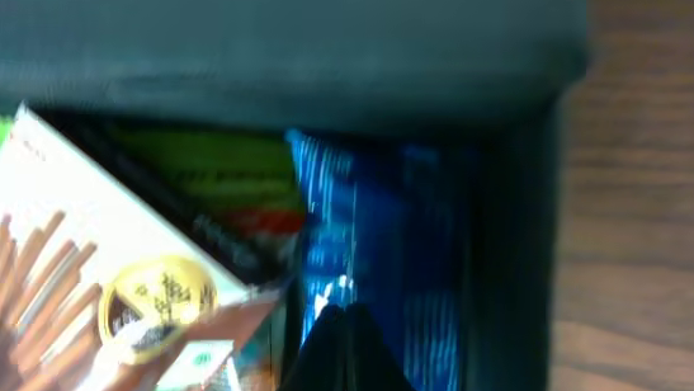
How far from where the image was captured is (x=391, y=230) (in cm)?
11.9

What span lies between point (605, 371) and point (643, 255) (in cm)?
4.0

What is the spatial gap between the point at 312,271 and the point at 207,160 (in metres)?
0.04

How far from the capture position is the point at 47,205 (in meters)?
0.10

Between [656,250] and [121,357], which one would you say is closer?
[121,357]

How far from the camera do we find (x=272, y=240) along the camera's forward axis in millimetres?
117

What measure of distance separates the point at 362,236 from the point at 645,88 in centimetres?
10.5

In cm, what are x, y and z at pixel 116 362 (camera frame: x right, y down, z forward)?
(-5.7, 4.1, 10.0)

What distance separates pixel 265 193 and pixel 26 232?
6.1 centimetres

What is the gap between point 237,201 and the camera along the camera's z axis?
0.384ft

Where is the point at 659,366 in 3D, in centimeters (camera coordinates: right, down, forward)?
(10.1, 5.5, 13.5)

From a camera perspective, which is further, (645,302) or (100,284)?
(645,302)

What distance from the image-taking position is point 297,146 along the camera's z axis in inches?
4.80

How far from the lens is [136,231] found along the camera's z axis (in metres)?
0.10

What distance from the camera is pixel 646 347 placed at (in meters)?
0.14

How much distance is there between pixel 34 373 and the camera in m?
0.10
